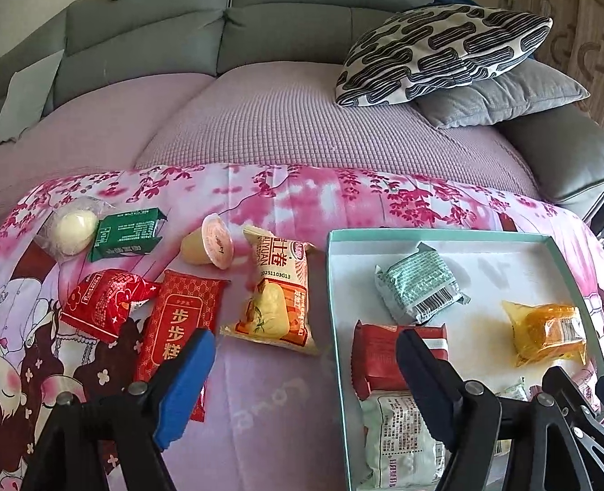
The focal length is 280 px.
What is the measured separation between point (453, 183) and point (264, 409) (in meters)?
0.344

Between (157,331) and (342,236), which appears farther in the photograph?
(342,236)

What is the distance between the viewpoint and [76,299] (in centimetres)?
16.2

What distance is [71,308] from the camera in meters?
0.160

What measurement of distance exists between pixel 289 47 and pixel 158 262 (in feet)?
2.486

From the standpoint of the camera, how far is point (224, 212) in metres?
0.275

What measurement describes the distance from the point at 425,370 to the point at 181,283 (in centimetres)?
19.2

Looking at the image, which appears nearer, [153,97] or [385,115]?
[385,115]

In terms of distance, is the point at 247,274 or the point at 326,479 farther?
the point at 247,274

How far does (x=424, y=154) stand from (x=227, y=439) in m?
0.419

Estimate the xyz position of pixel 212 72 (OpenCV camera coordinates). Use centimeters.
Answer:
(-29.0, -56.8, 74.1)

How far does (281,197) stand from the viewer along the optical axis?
290mm

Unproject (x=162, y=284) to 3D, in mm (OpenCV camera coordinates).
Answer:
(-117, 32, 209)

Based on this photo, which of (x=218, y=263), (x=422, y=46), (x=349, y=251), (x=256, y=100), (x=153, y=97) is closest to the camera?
(x=218, y=263)

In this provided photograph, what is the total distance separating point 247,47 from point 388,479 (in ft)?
3.176

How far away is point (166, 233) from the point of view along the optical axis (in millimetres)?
258

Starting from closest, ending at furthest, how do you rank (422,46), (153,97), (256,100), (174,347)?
(174,347), (422,46), (256,100), (153,97)

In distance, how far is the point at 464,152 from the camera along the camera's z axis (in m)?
0.384

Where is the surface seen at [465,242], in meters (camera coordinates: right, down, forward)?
(0.166, -0.005, 0.246)

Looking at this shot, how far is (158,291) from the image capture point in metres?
0.208

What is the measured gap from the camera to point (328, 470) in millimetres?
136

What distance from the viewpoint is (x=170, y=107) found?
54.6 cm

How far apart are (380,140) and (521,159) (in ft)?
1.059
